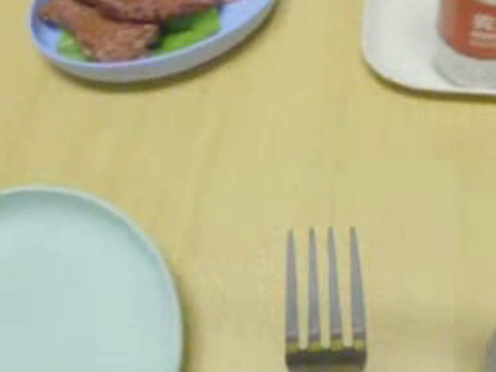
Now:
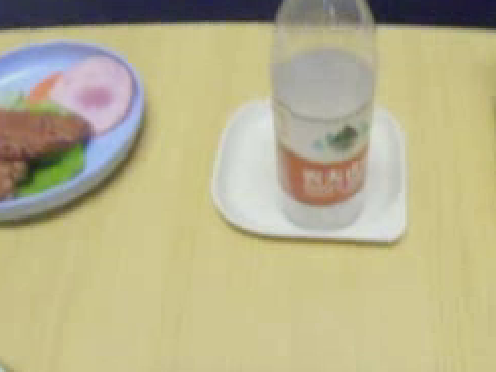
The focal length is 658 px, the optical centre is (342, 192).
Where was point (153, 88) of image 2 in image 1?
out of view
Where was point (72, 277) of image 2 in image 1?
[212, 137]
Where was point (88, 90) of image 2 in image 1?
out of view
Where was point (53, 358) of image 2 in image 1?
[193, 219]
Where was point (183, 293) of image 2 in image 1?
[339, 150]
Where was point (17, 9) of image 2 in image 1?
out of view
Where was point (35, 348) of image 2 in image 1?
[172, 210]
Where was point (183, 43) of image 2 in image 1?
out of view
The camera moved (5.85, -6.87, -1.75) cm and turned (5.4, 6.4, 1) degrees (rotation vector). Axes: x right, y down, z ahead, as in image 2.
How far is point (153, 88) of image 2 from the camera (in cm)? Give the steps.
Match in image 1: out of view, so can't triangulate
Depth by eye ≈ 57.5 cm
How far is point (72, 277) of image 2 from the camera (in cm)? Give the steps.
Match in image 1: (212, 137)
Lens distortion: too large to triangulate
Depth by eye ≈ 43.6 cm
